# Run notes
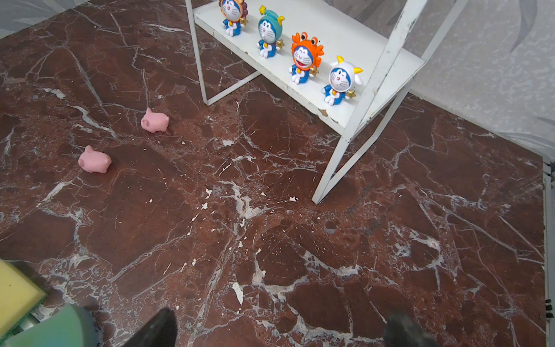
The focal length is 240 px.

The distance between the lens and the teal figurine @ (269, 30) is 29.4 cm.
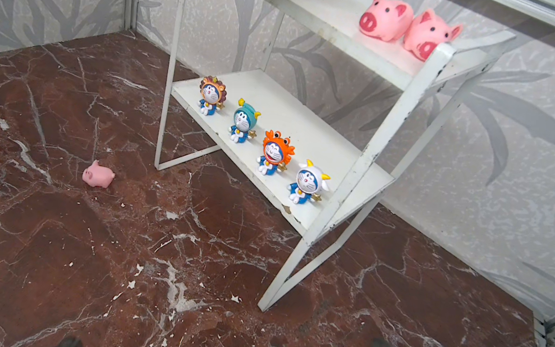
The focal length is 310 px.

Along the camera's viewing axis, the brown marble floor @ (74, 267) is 37.3 cm out.
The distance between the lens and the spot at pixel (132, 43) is 81.4 cm.
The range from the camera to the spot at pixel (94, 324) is 34.3 cm.
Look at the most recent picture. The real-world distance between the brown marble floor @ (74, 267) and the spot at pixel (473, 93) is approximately 68.7 cm.
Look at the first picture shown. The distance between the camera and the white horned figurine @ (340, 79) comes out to 26.0 cm.
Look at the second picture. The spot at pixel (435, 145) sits 67.6 cm from the camera.
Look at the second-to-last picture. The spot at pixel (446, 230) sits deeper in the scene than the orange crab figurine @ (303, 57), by 13.1 cm.
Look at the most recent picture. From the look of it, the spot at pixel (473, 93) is 61.6 cm from the camera.
